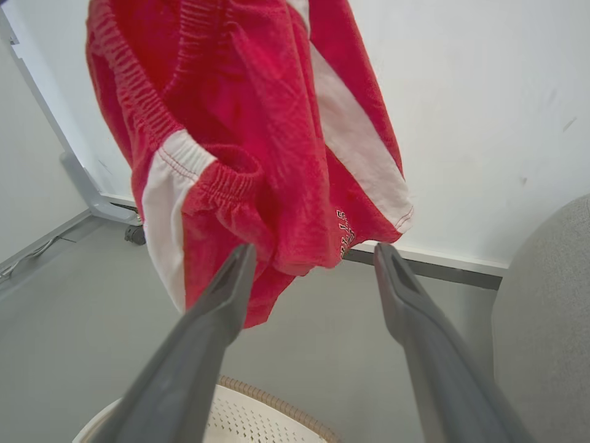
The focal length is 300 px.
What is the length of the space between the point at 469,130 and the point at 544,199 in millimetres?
165

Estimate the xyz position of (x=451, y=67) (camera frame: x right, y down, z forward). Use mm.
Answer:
(217, -215, 405)

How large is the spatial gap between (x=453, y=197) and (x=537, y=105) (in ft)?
0.58

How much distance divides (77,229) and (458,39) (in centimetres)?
102.5

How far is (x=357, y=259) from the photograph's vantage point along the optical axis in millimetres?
674

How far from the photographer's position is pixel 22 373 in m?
0.58

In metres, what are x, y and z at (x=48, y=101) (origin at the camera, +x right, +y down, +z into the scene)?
(-0.595, -0.290, 0.774)

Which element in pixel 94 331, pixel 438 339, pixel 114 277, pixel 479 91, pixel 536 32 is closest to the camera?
pixel 438 339

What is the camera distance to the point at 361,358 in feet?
1.64

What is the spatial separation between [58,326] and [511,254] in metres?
0.94

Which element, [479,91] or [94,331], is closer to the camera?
[479,91]

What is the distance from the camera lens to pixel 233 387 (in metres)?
0.36

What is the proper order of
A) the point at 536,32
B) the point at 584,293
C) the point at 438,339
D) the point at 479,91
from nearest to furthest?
the point at 438,339 → the point at 584,293 → the point at 536,32 → the point at 479,91

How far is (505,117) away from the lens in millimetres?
402

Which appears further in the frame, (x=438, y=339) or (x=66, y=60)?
(x=66, y=60)

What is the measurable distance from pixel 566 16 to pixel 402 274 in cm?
44.8

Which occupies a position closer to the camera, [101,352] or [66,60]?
[101,352]

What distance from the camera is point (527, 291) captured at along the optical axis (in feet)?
0.99

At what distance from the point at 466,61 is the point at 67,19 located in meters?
0.78

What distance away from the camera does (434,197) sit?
51.4 cm

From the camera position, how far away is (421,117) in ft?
1.50

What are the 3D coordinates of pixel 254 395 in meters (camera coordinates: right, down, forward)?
(-0.049, 0.209, 0.347)

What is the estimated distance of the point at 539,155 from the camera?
0.40 meters
